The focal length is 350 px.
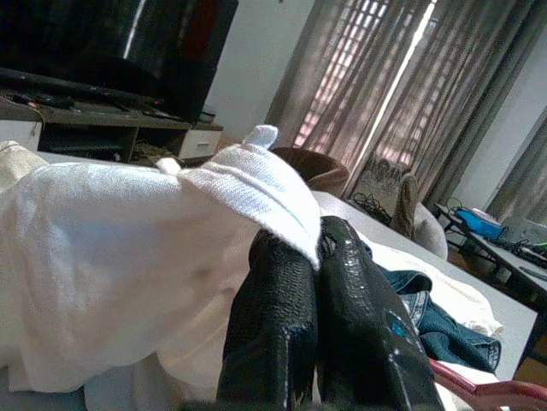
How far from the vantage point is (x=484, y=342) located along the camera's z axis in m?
0.427

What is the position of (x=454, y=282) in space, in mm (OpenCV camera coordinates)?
(408, 174, 798)

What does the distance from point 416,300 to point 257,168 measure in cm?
35.9

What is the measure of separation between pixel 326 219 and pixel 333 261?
0.66 inches

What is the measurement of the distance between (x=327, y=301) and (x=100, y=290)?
10.3 cm

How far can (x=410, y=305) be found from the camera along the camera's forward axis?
1.221ft

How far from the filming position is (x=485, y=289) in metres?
0.868

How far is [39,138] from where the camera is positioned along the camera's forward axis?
1192 millimetres

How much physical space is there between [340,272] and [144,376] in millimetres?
231

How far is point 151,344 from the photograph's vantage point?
13.8 centimetres

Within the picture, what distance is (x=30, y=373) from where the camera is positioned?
186 mm

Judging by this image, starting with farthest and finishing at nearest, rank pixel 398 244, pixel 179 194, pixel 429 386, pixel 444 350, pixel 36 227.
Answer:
pixel 398 244 → pixel 444 350 → pixel 36 227 → pixel 179 194 → pixel 429 386

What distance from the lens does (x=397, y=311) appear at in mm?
64

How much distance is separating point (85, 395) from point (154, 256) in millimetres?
175

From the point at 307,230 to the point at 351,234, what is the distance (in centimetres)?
1.3

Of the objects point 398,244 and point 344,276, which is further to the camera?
point 398,244

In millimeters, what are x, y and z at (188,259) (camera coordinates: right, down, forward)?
(-29, 17, 114)

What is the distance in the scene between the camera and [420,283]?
0.411 m

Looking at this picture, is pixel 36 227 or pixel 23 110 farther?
pixel 23 110

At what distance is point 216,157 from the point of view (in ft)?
0.284

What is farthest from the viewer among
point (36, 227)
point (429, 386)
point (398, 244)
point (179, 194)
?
point (398, 244)

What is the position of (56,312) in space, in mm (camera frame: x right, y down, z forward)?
(-87, 42, 137)
